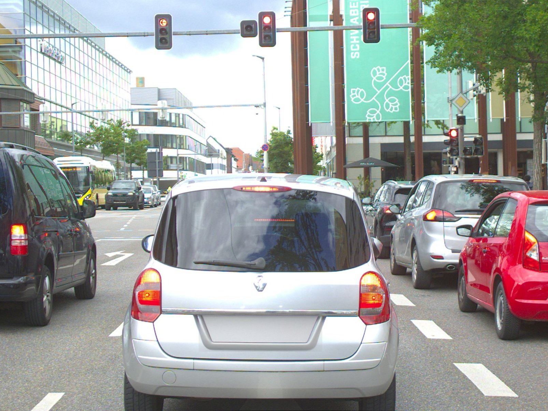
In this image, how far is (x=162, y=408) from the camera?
7.13 metres

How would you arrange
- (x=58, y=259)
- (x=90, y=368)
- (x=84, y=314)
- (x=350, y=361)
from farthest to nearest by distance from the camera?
(x=84, y=314) > (x=58, y=259) > (x=90, y=368) > (x=350, y=361)

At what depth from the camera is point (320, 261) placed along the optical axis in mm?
6877

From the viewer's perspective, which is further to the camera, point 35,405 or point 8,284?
point 8,284

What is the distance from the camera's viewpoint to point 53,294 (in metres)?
12.1

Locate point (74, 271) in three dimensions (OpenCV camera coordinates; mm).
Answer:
(-2217, 728, 13070)

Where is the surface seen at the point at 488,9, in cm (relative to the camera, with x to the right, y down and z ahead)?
(474, -430, 2581)

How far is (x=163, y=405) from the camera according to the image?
23.5ft

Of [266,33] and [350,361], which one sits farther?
[266,33]

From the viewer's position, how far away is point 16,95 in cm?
7244

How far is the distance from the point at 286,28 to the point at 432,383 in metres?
26.2

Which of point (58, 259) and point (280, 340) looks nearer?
point (280, 340)

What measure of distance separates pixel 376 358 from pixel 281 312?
61 centimetres

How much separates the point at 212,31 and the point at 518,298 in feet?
81.6

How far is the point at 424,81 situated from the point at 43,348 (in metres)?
55.7

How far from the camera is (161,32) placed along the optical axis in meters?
34.8

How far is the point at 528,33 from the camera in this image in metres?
22.9

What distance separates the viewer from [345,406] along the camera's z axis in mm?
7071

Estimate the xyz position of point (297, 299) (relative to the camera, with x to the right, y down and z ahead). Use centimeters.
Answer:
(14, 54, 672)

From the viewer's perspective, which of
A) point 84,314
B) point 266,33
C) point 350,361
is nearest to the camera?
point 350,361

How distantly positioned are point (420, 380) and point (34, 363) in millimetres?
3215

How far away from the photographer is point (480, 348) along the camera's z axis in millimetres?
11061

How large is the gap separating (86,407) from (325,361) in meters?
2.08
